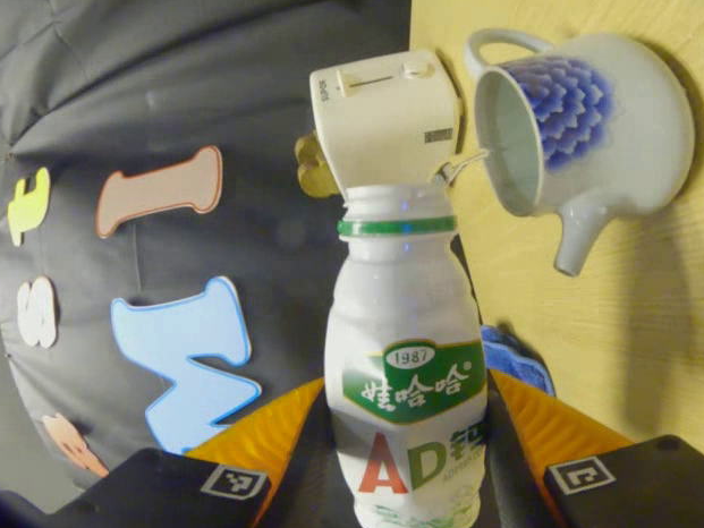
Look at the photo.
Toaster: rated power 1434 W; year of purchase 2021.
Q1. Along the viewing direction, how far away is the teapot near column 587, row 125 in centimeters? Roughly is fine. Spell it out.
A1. Eight centimetres

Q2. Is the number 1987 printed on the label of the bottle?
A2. Yes, the number 1987 is printed on the label.

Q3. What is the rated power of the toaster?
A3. 1434 W.

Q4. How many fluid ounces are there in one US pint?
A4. There are 16 US fluid ounces in one US pint.

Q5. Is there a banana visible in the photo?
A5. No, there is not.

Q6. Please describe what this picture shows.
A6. A gripper with orange fingers holds a white bottle in front of a small appliance, with a teapot decorated with a blue flower on one side and colourful letter shapes on dark fabric on the other.

